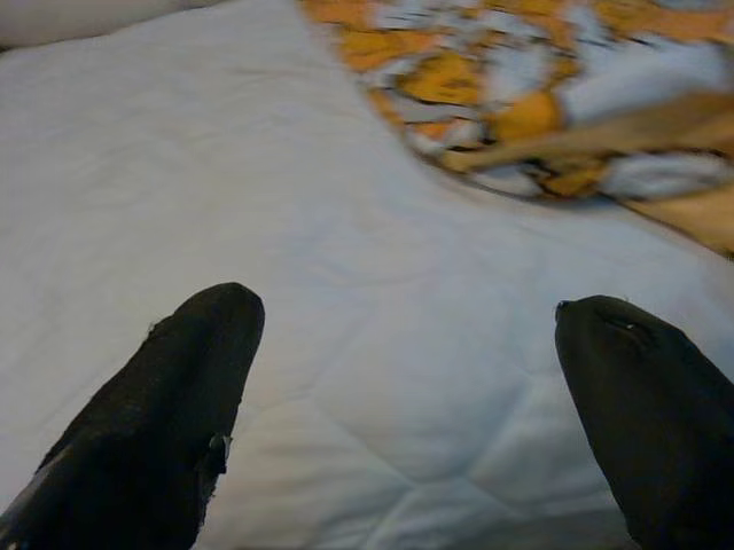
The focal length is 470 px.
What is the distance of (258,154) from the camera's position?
0.534 m

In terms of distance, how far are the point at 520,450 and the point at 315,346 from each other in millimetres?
156

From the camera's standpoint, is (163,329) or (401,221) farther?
(401,221)

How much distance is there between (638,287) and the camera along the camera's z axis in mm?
336

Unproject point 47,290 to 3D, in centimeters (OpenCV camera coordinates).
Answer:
(-29.0, 1.2, 42.0)

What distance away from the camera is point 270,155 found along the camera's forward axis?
528mm

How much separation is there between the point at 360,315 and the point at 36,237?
37.1 centimetres

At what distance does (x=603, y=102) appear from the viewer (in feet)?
1.130

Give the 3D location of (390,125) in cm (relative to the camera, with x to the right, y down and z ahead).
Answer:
(2.3, -17.0, 52.5)

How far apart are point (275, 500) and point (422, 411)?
0.362 feet

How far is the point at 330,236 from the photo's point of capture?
41.3cm

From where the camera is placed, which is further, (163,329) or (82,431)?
(163,329)

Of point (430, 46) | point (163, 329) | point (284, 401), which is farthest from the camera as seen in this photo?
point (430, 46)

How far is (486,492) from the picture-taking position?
1.043ft

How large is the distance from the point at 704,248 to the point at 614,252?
6.3cm

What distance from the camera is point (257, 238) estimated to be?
427mm

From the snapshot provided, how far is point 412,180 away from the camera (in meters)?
0.448

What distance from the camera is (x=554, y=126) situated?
35.5 cm

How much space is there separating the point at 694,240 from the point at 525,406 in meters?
0.182

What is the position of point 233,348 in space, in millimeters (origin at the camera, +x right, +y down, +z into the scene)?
(-25, 13, 86)

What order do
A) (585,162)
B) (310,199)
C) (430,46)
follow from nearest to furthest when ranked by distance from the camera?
(585,162) → (310,199) → (430,46)

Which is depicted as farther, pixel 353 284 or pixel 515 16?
pixel 515 16

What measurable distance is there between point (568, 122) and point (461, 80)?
0.735 feet
